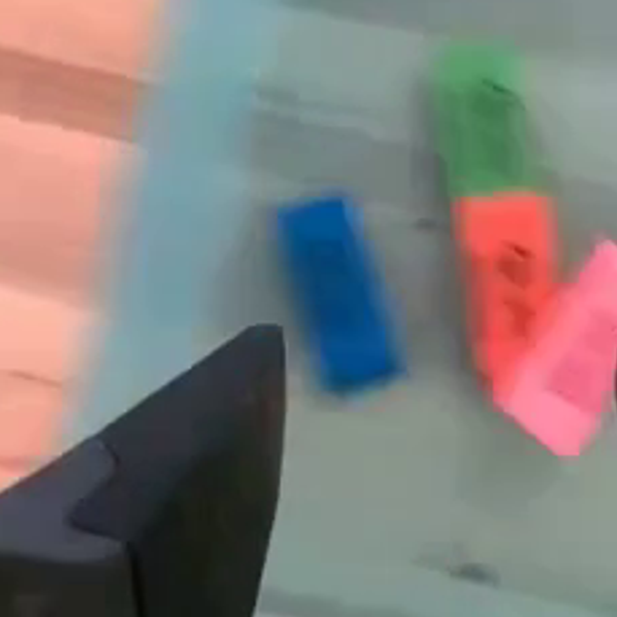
[INFO] the blue eraser @ (x=330, y=265) actual length (inches): 1.9
[INFO] the pink eraser @ (x=564, y=373) depth estimate (inches): 8.4
[INFO] the pink eraser @ (x=564, y=373) ↔ the blue eraser @ (x=330, y=265) distance (inches): 2.5
[INFO] gripper opening for the blue eraser @ (x=330, y=265) (inches): 0.8
[INFO] the blue eraser @ (x=330, y=265) depth value (inches): 8.5
